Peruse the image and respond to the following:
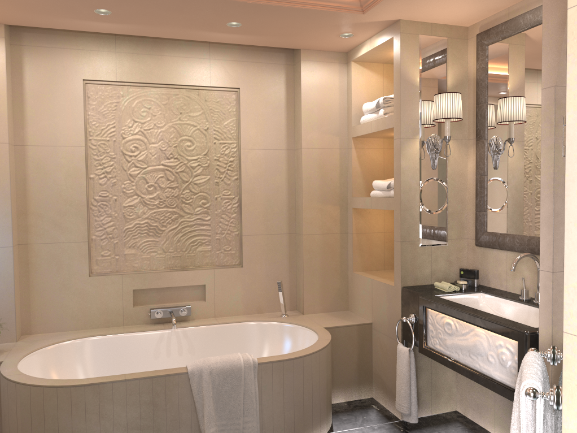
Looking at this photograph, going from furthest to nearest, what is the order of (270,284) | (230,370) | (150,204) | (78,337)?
(270,284)
(150,204)
(78,337)
(230,370)

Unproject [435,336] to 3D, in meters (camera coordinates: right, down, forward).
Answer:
(0.81, 0.66, 2.77)

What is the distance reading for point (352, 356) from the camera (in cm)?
347

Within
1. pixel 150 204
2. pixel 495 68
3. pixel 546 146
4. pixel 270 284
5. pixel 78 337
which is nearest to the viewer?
pixel 546 146

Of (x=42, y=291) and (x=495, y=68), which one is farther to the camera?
(x=42, y=291)

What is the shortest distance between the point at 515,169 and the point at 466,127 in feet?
1.72

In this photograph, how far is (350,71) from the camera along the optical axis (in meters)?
3.73

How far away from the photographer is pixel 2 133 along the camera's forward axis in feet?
10.1

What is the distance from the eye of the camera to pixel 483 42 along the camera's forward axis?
3028 millimetres

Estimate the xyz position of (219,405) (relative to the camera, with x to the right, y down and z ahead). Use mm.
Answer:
(-356, 981, 2599)

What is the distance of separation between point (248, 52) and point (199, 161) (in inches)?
34.6

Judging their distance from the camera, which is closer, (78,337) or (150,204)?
(78,337)

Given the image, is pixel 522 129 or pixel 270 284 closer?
pixel 522 129

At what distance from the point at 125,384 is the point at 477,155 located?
240 cm

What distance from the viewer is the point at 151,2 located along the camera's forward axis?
8.98 feet

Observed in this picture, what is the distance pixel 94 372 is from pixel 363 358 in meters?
1.79

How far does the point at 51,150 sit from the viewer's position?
3.30 meters

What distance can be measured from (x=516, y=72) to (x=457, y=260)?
1.20 m

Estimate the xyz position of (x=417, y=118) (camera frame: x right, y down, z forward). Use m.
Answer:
(0.80, -0.61, 3.12)

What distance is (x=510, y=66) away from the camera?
2.85m

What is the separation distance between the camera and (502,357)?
2268 millimetres

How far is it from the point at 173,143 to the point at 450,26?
2009mm

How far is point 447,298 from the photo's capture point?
2.89m
